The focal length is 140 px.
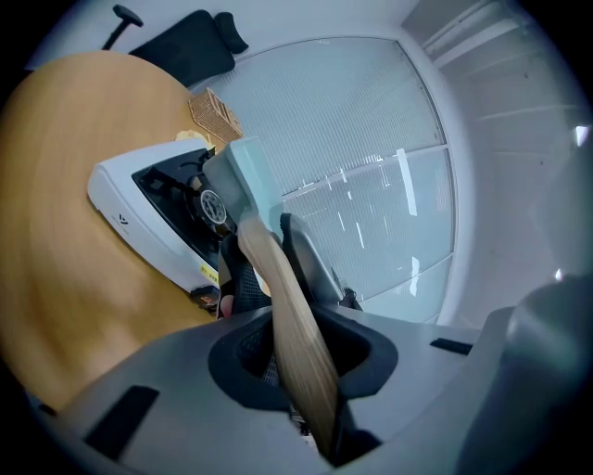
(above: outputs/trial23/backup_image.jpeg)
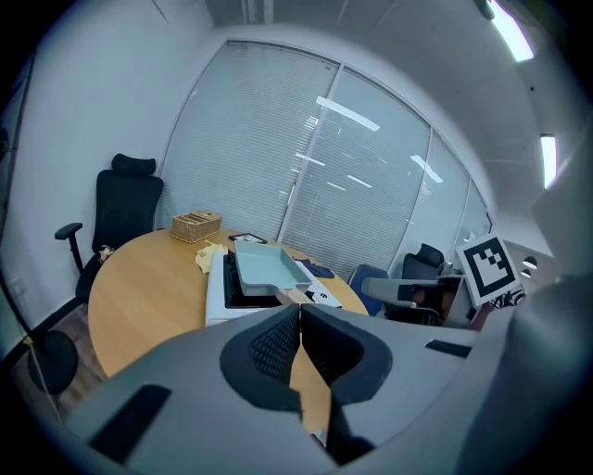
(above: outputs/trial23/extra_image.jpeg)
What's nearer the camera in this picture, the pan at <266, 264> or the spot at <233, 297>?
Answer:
It looks like the spot at <233, 297> is nearer.
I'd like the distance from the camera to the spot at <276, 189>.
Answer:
Approximately 0.883 m.
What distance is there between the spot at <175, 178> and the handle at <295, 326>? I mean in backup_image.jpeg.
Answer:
~0.207 m
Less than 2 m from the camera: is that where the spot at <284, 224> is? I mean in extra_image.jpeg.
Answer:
yes
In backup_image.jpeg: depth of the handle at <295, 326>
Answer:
Maybe 0.069 m.
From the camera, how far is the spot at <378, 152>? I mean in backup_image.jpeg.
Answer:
The spot at <378, 152> sits about 0.740 m away.
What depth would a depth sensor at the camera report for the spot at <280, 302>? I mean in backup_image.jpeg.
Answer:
About 0.078 m.
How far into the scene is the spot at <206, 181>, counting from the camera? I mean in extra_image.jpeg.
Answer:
Estimated at 0.812 m.
